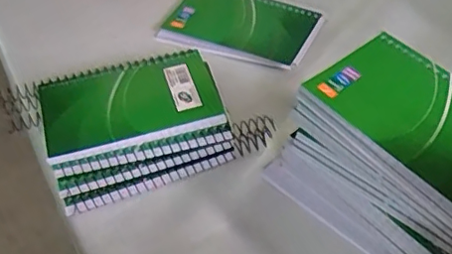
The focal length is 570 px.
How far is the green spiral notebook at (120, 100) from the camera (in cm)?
43.9
